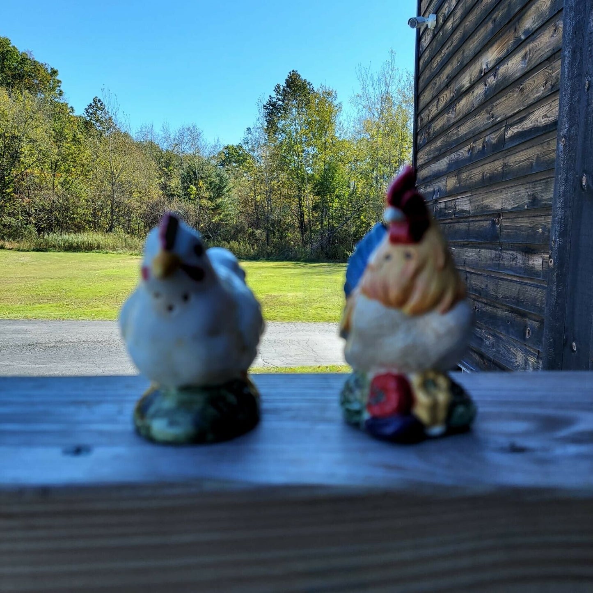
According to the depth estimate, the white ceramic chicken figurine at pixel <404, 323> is 23.7 centimeters from the camera.
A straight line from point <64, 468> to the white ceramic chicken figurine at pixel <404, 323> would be 12.1 centimeters long.
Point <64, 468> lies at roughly 21.8 centimeters from the camera.
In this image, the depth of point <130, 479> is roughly 21.1 centimeters.
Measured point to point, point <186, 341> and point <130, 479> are 4.7 centimeters apart.
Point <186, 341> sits 22.9 centimeters from the camera.
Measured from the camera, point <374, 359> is 24.5 centimeters away.
